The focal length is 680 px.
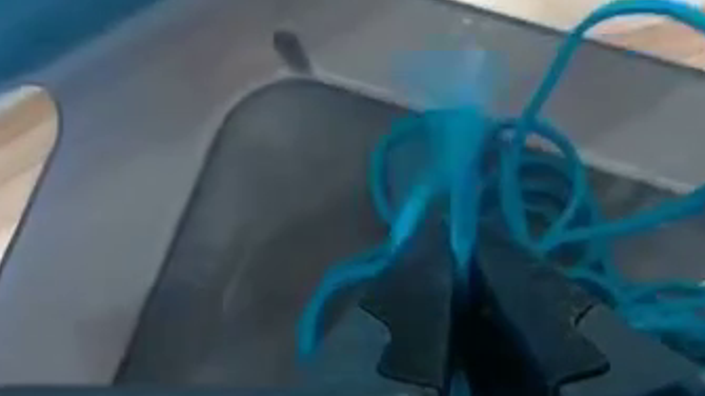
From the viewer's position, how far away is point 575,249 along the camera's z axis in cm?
15.5

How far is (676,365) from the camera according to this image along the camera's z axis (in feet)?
0.20

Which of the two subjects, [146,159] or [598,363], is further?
[146,159]

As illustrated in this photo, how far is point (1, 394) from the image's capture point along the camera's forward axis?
37 millimetres

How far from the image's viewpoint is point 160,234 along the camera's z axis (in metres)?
0.17

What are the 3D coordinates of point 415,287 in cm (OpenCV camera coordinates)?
(0.7, 1.0, 7.9)

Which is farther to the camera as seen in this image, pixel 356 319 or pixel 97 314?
pixel 97 314

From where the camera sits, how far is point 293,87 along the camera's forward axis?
174mm

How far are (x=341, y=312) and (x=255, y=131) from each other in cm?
5.1

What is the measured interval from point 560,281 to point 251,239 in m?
0.10

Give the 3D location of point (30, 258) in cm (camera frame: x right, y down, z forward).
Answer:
(-8.1, 1.5, 17.9)

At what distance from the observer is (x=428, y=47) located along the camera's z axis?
171mm

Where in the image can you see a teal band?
[645,169]

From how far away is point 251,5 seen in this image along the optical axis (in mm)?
178

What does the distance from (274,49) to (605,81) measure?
8.4 centimetres

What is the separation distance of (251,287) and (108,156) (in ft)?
0.17

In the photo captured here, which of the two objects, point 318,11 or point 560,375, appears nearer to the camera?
point 560,375

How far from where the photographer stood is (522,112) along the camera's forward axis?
6.43 inches
